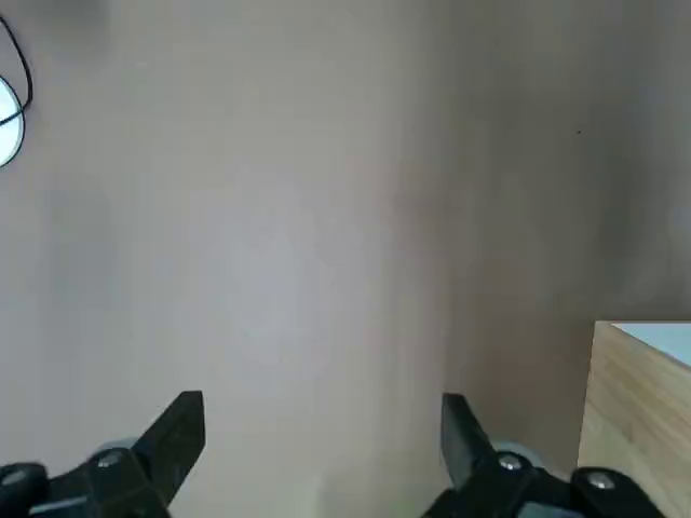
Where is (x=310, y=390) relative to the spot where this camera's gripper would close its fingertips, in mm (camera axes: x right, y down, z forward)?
(-47, 138, 473)

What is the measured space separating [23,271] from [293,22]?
517 mm

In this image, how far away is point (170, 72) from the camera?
0.55 meters

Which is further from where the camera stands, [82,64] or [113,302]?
[113,302]

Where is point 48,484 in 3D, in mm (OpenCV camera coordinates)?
(-70, 52, 98)

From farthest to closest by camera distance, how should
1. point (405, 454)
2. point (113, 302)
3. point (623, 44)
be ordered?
point (405, 454)
point (113, 302)
point (623, 44)

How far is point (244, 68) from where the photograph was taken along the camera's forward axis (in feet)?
1.78

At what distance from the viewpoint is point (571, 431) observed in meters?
0.63

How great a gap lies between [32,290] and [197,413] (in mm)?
621

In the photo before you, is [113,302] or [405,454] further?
[405,454]

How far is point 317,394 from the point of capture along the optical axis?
630 mm

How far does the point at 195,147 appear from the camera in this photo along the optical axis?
56.4cm

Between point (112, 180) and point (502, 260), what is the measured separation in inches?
21.76

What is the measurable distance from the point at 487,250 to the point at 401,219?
0.424ft

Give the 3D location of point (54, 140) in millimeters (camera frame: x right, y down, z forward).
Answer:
(-399, -169, 565)

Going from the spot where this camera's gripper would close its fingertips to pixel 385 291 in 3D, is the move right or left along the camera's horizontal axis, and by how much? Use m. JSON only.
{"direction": "right", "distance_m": 0.063}

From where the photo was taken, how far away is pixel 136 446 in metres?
0.11

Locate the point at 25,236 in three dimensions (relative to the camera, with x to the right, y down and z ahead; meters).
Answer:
(-0.459, -0.040, 0.591)

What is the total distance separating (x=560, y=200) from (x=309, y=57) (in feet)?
1.27

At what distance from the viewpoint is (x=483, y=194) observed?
57.0 centimetres

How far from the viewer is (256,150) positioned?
56.3 cm

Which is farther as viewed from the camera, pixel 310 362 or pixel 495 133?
pixel 310 362

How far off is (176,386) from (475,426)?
1.999 ft

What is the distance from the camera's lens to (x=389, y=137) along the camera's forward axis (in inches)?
21.93

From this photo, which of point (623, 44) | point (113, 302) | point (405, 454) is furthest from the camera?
point (405, 454)

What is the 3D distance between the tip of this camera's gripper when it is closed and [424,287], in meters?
0.46

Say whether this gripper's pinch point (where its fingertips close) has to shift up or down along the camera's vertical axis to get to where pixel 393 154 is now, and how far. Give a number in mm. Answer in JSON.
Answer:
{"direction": "up", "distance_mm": 198}
